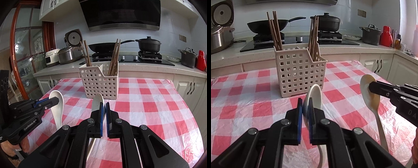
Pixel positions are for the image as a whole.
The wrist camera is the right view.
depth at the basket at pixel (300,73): 12 in
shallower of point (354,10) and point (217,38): point (217,38)
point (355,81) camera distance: 17 in
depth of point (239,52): 17 in
